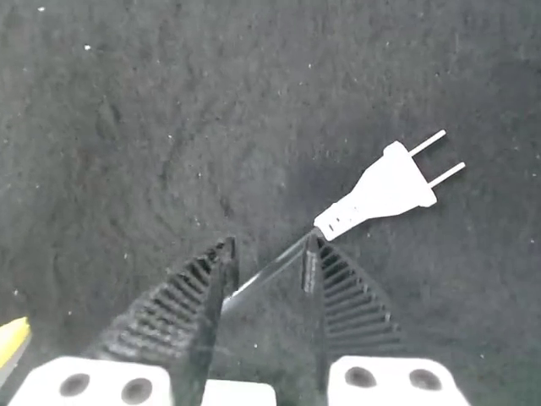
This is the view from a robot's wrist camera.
Estimate, in the real 3D scene, the distance from the surface at (454,195) to the surface at (355,178). Measure in centimeters.
3.6
Estimate, in the real 3D scene, the distance from the surface at (319,158) to the surface at (126,339). Measure in centimeters.
9.1
Estimate, in the real 3D scene, the distance from the surface at (331,159) to the surface at (115,239). Measure in centimeters.
9.8
